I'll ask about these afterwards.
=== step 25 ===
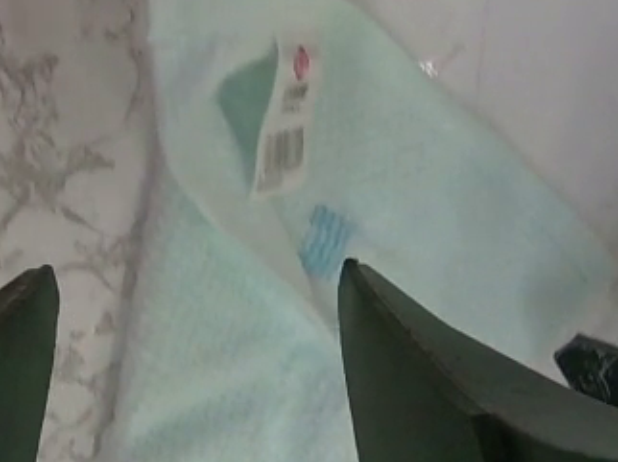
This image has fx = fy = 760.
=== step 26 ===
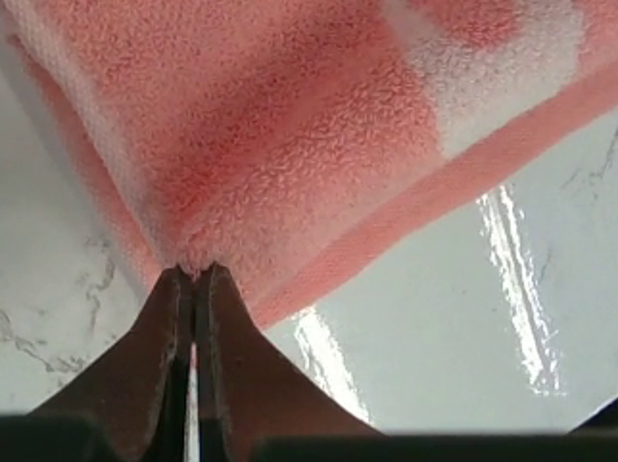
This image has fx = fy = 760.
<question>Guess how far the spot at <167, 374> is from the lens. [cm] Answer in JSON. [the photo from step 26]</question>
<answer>{"result_cm": 9.1}</answer>
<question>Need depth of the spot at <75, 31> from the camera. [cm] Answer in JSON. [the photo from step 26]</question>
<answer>{"result_cm": 14.3}</answer>
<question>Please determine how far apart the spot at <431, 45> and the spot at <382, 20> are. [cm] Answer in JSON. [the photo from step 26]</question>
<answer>{"result_cm": 1.2}</answer>
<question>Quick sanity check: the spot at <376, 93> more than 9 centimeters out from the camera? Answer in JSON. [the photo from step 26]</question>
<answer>{"result": true}</answer>
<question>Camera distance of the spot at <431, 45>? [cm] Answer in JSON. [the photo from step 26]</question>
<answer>{"result_cm": 16.0}</answer>
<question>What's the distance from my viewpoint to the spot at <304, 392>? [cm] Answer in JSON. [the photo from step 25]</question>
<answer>{"result_cm": 27.1}</answer>
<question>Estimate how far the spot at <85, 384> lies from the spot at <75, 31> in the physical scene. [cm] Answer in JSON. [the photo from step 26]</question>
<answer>{"result_cm": 8.3}</answer>
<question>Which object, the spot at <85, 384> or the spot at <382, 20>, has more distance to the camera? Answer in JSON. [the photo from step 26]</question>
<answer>{"result": "spot at <382, 20>"}</answer>
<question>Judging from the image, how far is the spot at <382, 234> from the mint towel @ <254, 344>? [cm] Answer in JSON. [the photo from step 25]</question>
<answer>{"result_cm": 5.8}</answer>
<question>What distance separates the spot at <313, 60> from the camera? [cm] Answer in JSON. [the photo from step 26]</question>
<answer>{"result_cm": 16.1}</answer>
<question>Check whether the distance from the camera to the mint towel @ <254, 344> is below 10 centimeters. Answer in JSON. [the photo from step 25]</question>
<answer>{"result": false}</answer>
